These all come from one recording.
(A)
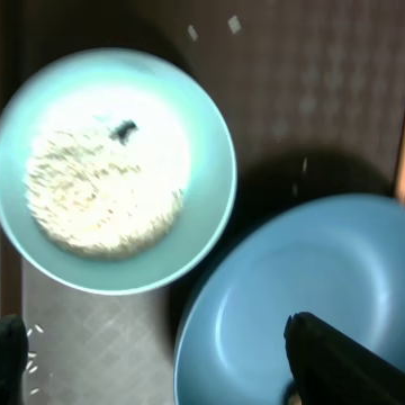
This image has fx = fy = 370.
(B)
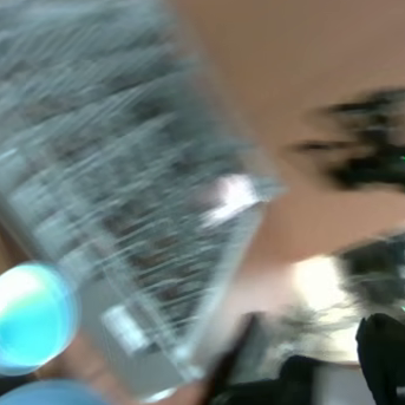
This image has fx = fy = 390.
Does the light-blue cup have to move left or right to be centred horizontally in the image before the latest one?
Right
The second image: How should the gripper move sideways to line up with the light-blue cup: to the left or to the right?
Left
